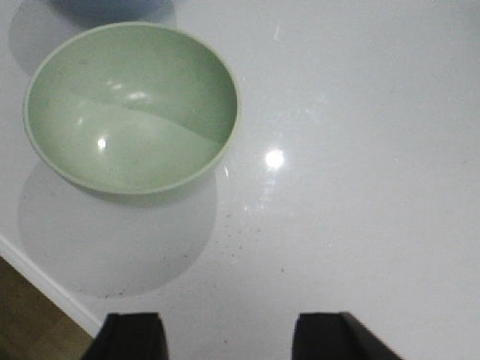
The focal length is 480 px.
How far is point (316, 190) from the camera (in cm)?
34.7
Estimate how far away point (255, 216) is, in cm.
33.5
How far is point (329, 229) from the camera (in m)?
0.334
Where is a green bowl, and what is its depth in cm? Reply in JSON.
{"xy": [132, 104], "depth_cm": 34.9}
